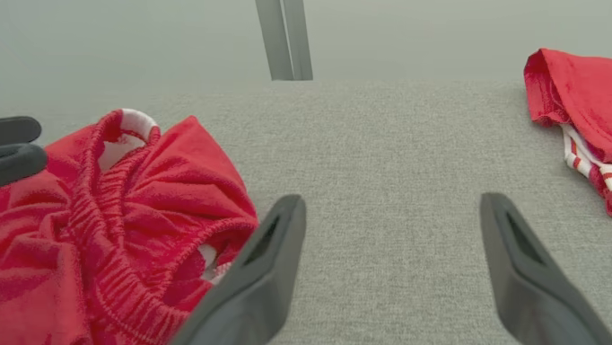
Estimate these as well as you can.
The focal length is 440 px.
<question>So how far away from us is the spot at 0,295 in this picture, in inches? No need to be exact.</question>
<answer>Somewhere near 7 in.</answer>
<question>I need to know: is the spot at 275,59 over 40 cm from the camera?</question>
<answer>Yes.</answer>
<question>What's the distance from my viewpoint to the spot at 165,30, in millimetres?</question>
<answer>It's 784 mm away.</answer>
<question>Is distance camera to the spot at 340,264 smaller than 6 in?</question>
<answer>No.</answer>
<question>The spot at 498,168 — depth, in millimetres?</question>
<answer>That's 280 mm.</answer>
